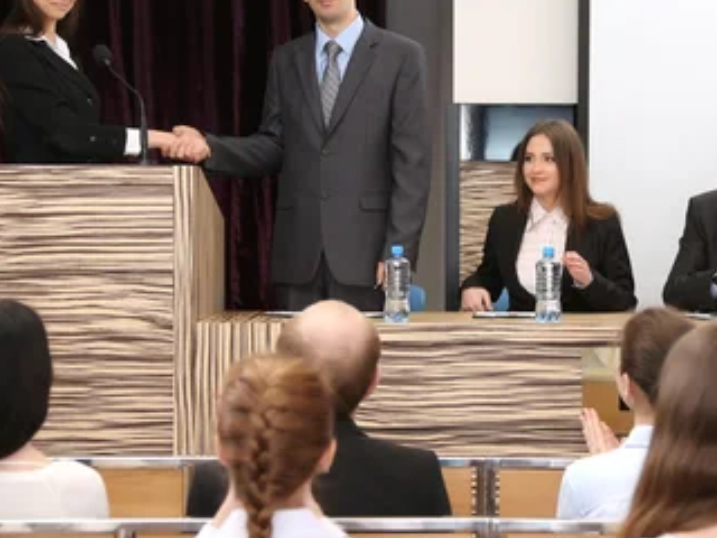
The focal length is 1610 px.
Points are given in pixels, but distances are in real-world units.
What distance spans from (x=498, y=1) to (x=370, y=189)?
1.75m

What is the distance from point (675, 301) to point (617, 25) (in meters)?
1.69

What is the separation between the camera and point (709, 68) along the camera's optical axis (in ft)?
20.3

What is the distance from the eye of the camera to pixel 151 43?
757 centimetres

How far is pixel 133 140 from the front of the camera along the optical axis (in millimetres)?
4491

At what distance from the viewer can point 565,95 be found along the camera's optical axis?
6.34 metres

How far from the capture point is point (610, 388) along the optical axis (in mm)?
4076

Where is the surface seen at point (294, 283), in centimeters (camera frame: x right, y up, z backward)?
(-19, -4, -497)

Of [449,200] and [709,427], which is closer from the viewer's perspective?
[709,427]

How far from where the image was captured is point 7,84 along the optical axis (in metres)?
4.48

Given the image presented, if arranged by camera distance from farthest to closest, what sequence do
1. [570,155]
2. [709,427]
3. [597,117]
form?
[597,117] > [570,155] > [709,427]

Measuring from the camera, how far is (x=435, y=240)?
780 cm

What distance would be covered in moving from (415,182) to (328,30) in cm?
54

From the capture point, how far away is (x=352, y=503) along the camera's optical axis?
8.49 ft

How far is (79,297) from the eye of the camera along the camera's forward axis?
413cm

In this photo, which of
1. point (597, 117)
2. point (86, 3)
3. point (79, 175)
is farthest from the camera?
point (86, 3)

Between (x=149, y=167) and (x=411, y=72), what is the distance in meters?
1.12

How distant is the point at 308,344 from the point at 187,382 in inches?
59.1

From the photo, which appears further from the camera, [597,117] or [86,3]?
[86,3]

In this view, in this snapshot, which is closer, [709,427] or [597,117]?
[709,427]

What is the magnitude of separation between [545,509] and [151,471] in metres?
0.71

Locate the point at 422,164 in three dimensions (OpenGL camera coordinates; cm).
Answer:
(19, 32, -490)

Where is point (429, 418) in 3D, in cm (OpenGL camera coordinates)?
(18, -39, -420)
